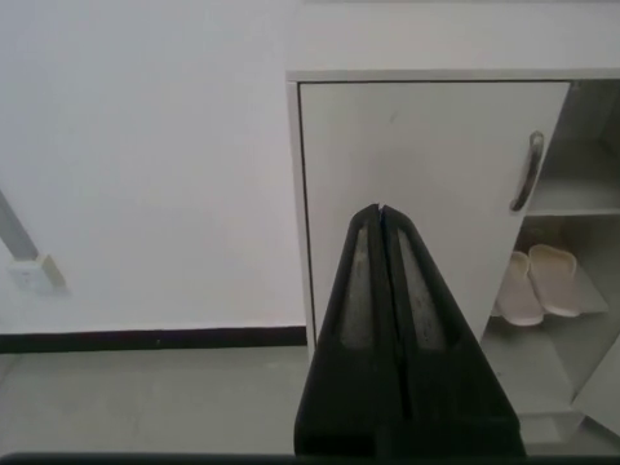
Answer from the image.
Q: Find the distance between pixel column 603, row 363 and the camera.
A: From where the picture was taken, pixel column 603, row 363 is about 62.1 cm away.
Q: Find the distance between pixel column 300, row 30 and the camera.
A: From where the picture was taken, pixel column 300, row 30 is about 43.4 cm away.
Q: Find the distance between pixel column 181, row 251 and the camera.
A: From where the picture was taken, pixel column 181, row 251 is about 81.3 cm away.
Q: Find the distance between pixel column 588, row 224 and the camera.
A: From where the picture was taken, pixel column 588, row 224 is about 68.3 cm away.
